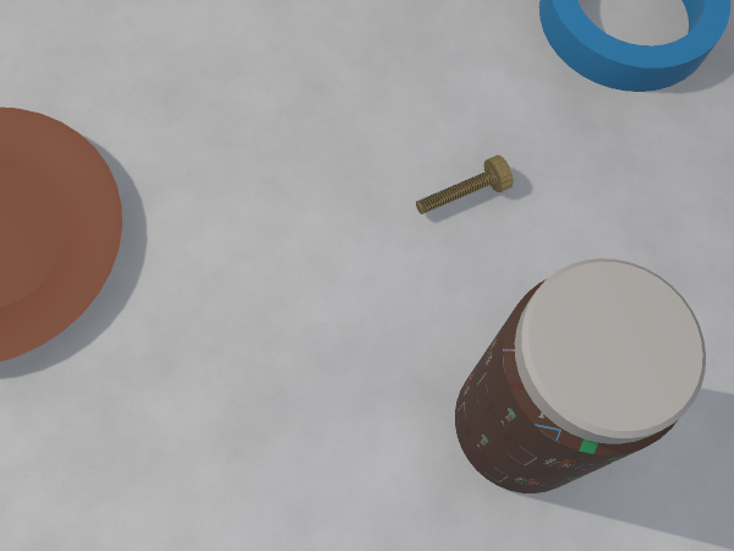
Along the camera's viewing axis, the jar @ x=580, y=376 is 29.1 centimetres out.
In this image, the depth of the bolt @ x=491, y=176 is roughly 46.4 centimetres.
The camera is separated from pixel x=77, y=224 by 44.7 centimetres.
In this image, the depth of pixel x=590, y=479 is roughly 42.4 centimetres.
